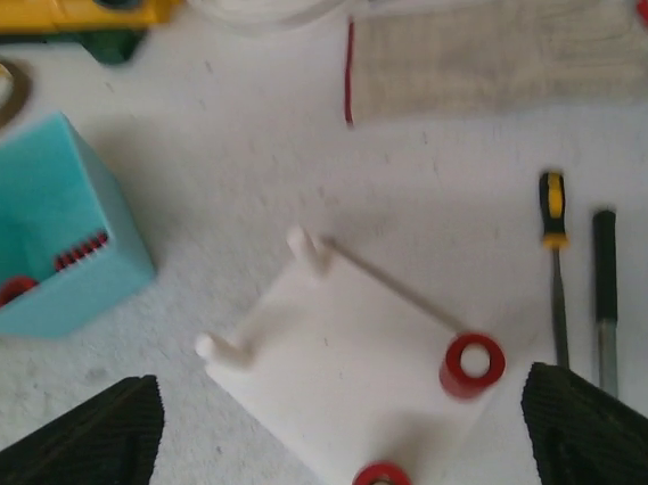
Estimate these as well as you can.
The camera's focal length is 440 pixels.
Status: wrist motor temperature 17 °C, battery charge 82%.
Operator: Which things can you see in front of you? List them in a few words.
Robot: Teal box, white board with pegs, red rings, screwdriver, dark-handled tool, beige cloth
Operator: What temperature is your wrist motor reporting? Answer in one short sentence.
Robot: My wrist motor is reporting 17 °C.
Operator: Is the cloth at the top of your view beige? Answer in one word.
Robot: Yes
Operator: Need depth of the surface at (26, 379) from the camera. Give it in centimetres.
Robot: Approximately 33.4 cm.
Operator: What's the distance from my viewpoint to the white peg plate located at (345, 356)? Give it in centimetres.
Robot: It's about 29.2 cm away.
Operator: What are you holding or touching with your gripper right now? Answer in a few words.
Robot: Nothing
